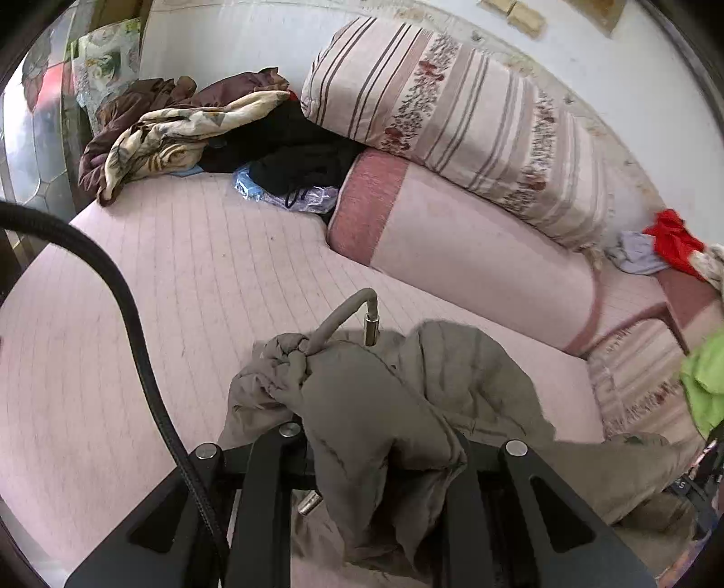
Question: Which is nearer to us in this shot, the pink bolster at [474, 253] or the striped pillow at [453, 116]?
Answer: The striped pillow.

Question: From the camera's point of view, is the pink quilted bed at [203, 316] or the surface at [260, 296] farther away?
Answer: The surface at [260, 296].

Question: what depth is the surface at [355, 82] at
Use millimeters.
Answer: Approx. 402 mm.

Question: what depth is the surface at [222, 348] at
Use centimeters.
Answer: Approx. 33.1 cm.

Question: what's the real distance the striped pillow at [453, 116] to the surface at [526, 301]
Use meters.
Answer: Approx. 0.445 m.

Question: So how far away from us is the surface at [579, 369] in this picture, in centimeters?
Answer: Approx. 62.7 cm.

